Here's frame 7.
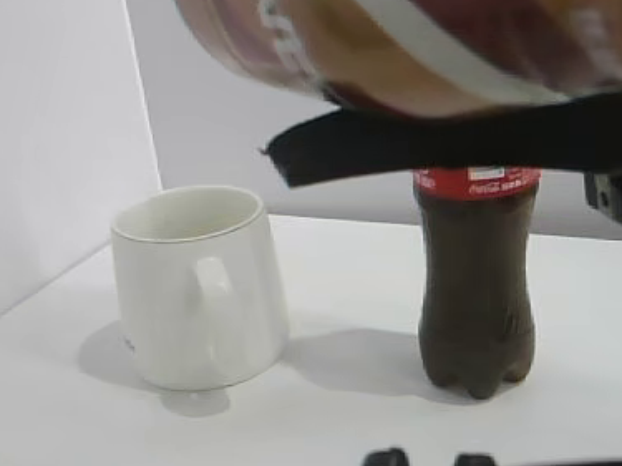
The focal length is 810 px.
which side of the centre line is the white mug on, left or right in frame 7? left
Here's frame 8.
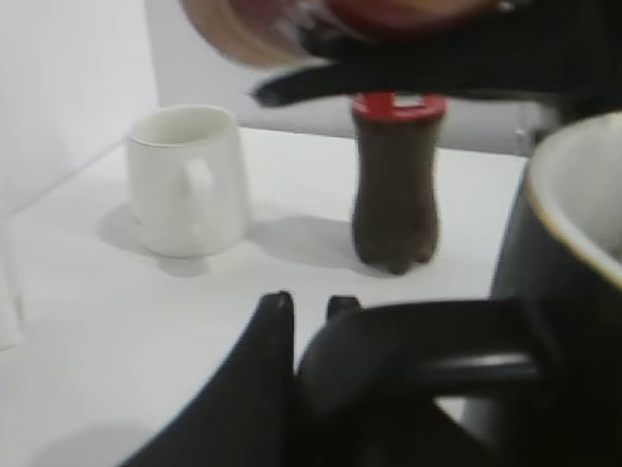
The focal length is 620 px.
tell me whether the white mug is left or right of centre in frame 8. left
